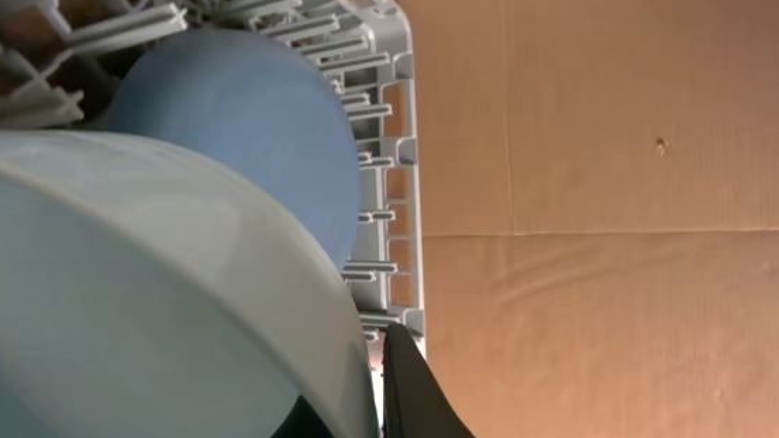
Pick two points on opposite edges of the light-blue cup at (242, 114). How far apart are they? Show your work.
Real size ~ 16.0 cm
Opposite edges: (144, 56), (358, 183)
Apparent size = sqrt((358 - 144)**2 + (183 - 56)**2) = 249 px
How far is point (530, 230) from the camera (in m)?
0.667
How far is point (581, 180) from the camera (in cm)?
63.7
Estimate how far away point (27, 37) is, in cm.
23.7
